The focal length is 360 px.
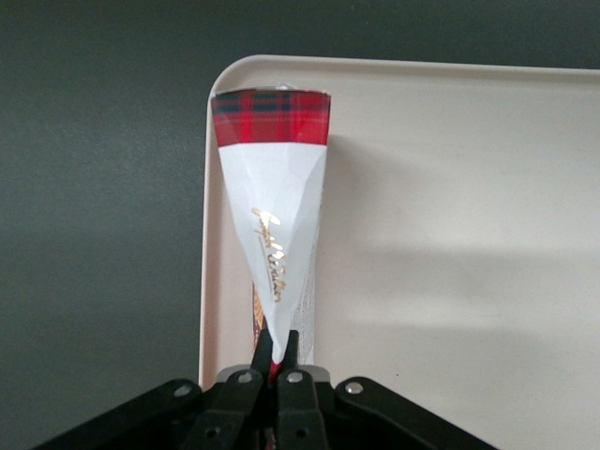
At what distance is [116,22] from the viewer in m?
0.238

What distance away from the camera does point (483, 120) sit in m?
0.235

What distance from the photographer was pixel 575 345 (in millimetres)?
244

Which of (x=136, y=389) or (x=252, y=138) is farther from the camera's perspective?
(x=136, y=389)

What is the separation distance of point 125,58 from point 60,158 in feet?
0.264

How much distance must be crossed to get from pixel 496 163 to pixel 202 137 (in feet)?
0.639

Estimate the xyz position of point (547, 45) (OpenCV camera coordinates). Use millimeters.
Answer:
(157, -118, 231)

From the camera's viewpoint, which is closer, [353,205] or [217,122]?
[217,122]

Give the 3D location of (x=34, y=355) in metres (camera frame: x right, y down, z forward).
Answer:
(-0.189, 0.089, 0.255)

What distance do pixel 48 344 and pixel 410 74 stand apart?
0.308 metres

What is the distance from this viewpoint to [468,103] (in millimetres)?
235

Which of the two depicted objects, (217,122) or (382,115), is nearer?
(217,122)

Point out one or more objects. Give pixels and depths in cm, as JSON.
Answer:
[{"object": "red cookie box", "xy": [269, 187], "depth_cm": 12.7}]

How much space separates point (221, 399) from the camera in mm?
103

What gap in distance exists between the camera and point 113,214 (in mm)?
247

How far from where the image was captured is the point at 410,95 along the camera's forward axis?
23.5 centimetres

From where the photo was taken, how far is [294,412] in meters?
0.091

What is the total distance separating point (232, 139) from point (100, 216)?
16.2 cm
